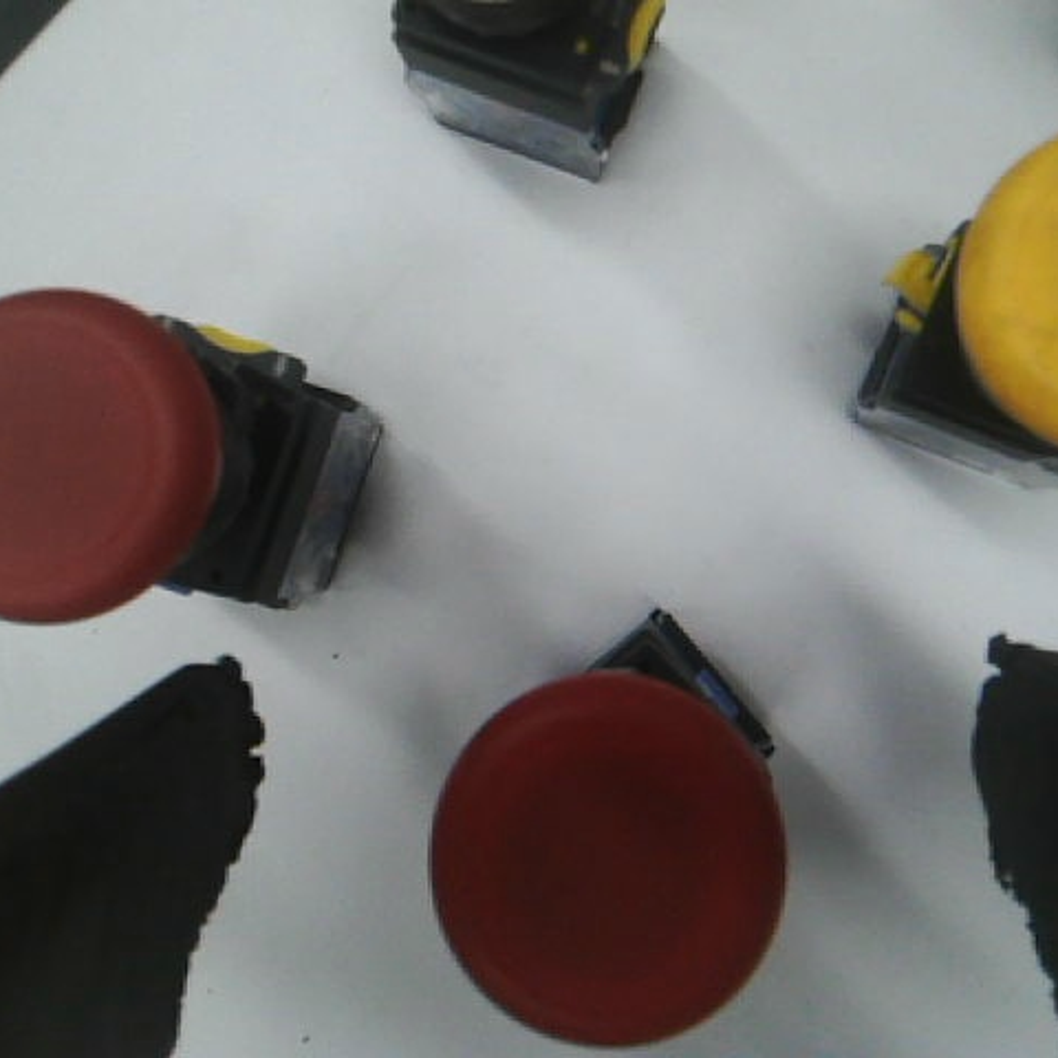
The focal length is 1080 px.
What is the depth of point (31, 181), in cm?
20.1
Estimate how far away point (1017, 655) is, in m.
0.108
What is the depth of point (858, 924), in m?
0.184
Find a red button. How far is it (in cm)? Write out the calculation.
Pixel: (609, 832)
Edge pixels: (433, 858), (783, 858)
Size in the image = 783 - 433 = 350 px
True size ≈ 3.7 cm
Distance = focal length * true size / size in the image = 1080 * 3.7 / 350 = 11.4 cm
